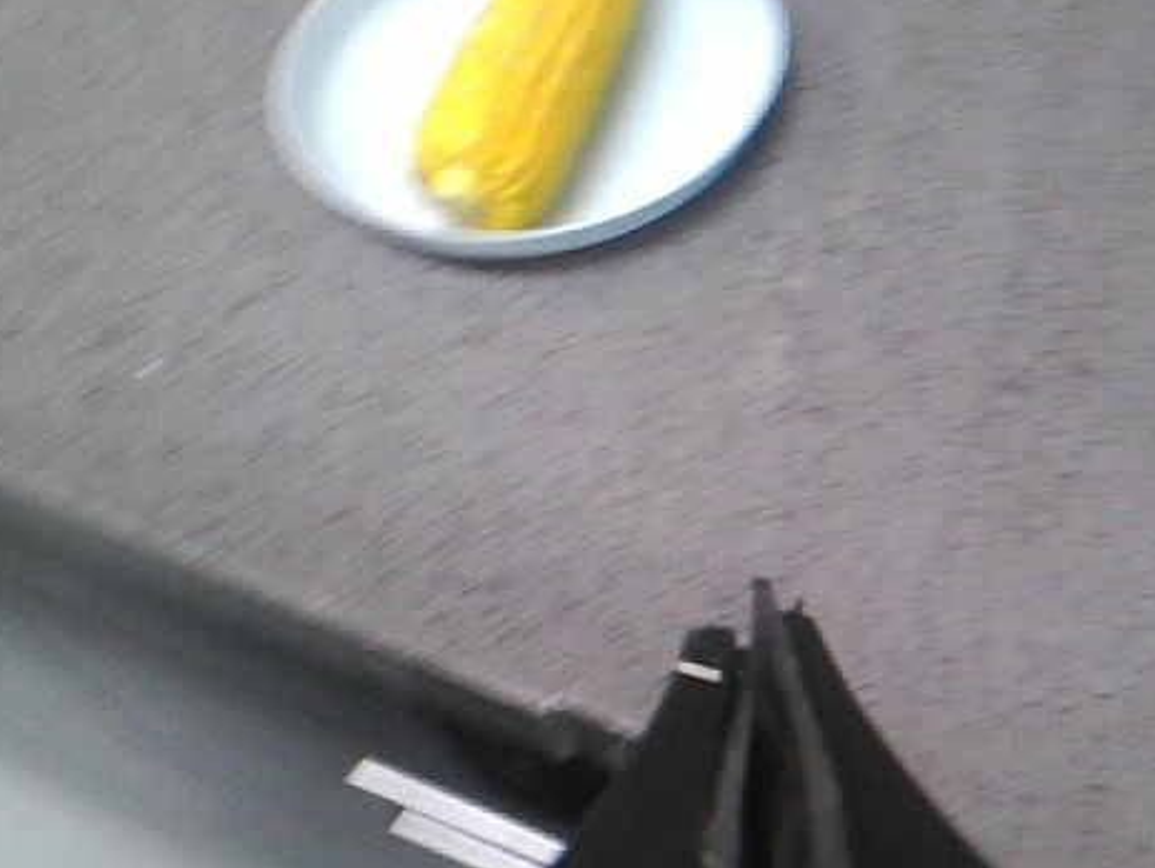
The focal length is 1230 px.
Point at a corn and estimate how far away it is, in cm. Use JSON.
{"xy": [511, 111], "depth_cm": 40.1}
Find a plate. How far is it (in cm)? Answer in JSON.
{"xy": [356, 71], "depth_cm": 47.2}
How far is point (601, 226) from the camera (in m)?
0.408
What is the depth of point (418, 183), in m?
0.406
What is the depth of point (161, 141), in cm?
46.1
